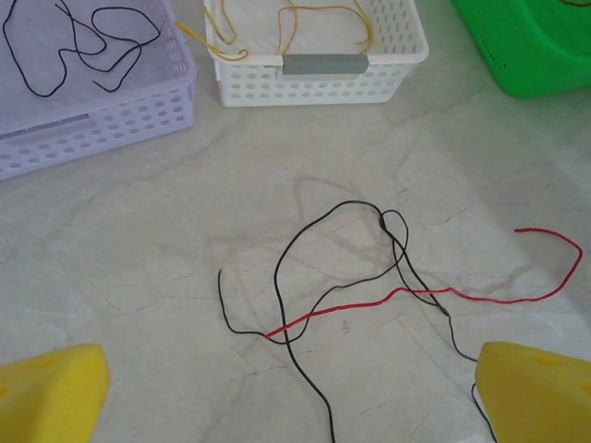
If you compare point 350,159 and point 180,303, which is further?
point 350,159

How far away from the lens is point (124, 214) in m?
0.338

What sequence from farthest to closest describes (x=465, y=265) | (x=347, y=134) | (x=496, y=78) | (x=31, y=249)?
(x=496, y=78) → (x=347, y=134) → (x=465, y=265) → (x=31, y=249)

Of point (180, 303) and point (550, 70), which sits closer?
point (180, 303)

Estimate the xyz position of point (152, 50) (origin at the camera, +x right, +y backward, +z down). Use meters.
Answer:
(-0.158, -0.401, -0.189)

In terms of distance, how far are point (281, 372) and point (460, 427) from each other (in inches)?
6.44

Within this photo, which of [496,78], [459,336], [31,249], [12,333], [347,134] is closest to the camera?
[12,333]

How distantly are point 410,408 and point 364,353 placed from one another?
6.0cm

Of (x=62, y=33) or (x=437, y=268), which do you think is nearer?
(x=437, y=268)

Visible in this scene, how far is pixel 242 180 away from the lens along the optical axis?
368mm

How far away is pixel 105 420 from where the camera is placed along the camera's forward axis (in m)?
0.281

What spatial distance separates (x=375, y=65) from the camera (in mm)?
348

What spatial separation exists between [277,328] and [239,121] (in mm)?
217

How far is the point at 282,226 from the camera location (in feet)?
1.175

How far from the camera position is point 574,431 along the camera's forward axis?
64mm

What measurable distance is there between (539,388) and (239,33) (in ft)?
1.480

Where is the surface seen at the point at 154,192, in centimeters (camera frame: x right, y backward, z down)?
(-13.6, -35.0, -2.8)

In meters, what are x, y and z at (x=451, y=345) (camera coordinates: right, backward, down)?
(0.146, -0.342, 0.115)

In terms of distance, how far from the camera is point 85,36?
0.395 m

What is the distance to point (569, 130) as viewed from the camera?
1.497ft

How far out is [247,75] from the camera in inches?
13.47

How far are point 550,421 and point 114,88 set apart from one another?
428mm

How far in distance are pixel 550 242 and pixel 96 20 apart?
21.84 inches
